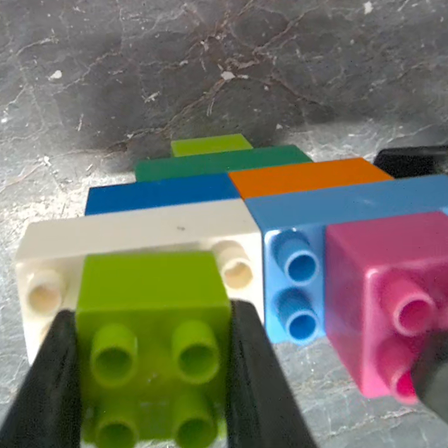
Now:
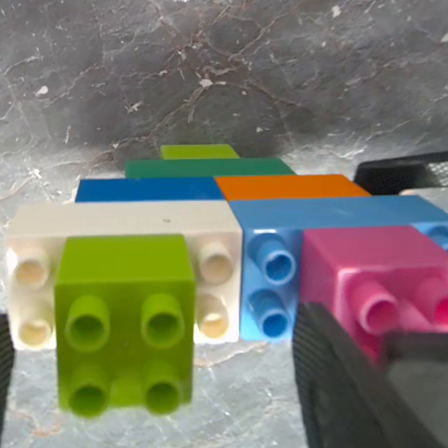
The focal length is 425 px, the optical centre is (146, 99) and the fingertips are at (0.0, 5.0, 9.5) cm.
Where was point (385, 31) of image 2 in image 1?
[416, 32]
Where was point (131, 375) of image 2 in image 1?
[161, 411]
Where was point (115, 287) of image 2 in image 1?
[142, 314]
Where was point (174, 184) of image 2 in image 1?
[188, 185]
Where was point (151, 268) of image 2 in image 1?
[179, 293]
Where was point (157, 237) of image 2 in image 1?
[180, 253]
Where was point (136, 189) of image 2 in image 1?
[149, 194]
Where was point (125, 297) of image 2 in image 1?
[153, 327]
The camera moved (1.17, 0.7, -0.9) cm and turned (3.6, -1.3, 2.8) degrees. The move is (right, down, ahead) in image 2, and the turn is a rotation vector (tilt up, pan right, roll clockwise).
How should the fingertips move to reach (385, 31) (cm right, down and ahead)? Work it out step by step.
Match in image 1: (416, 32)
Lens distortion: small
Without the rotation = (416, 32) rotated by (-3.6, 1.3, -2.8) degrees = (424, 45)
Shift in x = 424 - 385 = 39 px
Pixels from centre = 424 - 146 = 278 px
Depth = (focal length * move right - pixels from centre * move ahead) / shift = (425 * 1.17 - 278 * (-0.9)) / 39 = (497.25 - (-250.2)) / 39 = 747.45 / 39 = 19.2 cm
Right of the camera: about 10.8 cm
Down from the camera: about -2.8 cm
From the fingertips = (right, down, depth) - fingertips = (10.8, -2.8, 19.2) - (0.0, 5.0, 9.5) = (10.8, -7.8, 9.7) cm
Would the fingertips close on that exact spot? no
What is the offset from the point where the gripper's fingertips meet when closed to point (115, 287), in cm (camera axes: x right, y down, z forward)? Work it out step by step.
Match in image 1: (142, 314)
Lens distortion: small
Without the rotation = (142, 314) rotated by (-3.6, 1.3, -2.8) degrees = (163, 348)
Shift in y = 348 - 287 = 61 px
Pixels from centre = 348 - 99 = 249 px
Depth = (focal length * move down - pixels from centre * move ahead) / shift = (425 * 0.7 - 249 * (-0.9)) / 61 = (297.5 - (-224.1)) / 61 = 521.6 / 61 = 8.6 cm
Right of the camera: about -0.6 cm
Down from the camera: about 3.6 cm
From the fingertips = (right, down, depth) - fingertips = (-0.6, 3.6, 8.6) - (0.0, 5.0, 9.5) = (-0.6, -1.4, -0.9) cm
Would the fingertips close on that exact spot? maybe
